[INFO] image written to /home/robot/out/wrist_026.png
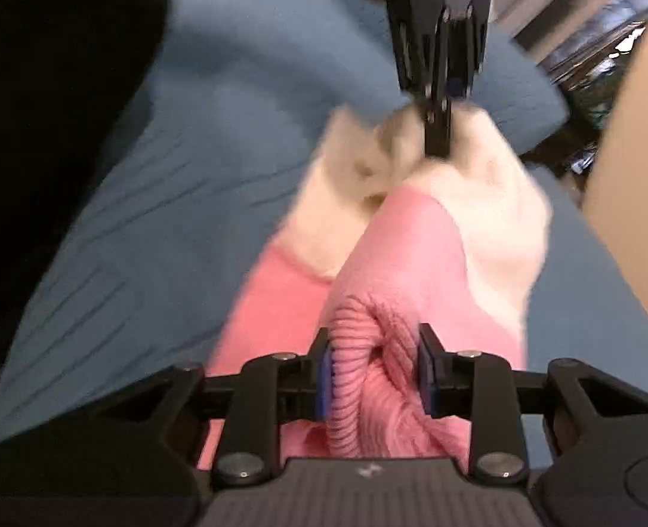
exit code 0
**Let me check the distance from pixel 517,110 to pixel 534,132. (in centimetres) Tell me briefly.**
The estimated distance from pixel 534,132 to pixel 517,110 is 4.8 cm.

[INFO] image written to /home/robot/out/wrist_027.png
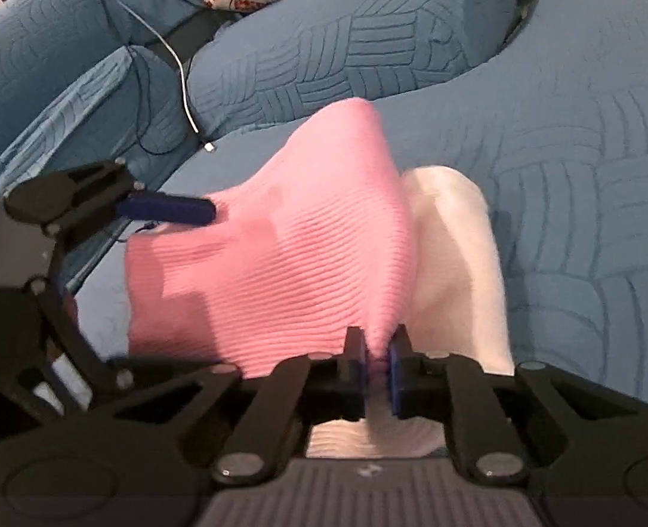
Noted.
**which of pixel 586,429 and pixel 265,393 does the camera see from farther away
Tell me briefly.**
Depth comparison of pixel 586,429 and pixel 265,393: the farther is pixel 265,393.

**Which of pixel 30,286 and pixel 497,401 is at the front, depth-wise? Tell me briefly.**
In the depth comparison of pixel 30,286 and pixel 497,401, the closer one is pixel 497,401.

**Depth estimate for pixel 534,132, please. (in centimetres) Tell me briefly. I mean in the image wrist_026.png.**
In camera coordinates, pixel 534,132 has a depth of 59.7 cm.

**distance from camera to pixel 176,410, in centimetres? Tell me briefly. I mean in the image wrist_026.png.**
From the lens, pixel 176,410 is about 7.7 cm away.

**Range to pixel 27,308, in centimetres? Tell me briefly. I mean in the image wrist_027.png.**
From where the picture was taken, pixel 27,308 is about 21.7 cm away.

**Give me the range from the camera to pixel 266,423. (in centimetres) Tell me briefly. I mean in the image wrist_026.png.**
Measured from the camera, pixel 266,423 is 7.4 cm away.

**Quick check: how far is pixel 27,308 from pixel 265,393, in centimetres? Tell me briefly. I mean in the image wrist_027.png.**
A string stretched from pixel 27,308 to pixel 265,393 would measure 20.9 cm.

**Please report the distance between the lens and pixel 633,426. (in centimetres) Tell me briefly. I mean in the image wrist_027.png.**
Pixel 633,426 appears at a camera distance of 5.8 cm.

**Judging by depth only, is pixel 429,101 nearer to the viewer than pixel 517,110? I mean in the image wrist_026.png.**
yes

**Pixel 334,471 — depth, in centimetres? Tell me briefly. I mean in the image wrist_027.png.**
The camera sees pixel 334,471 at a depth of 6.1 cm.

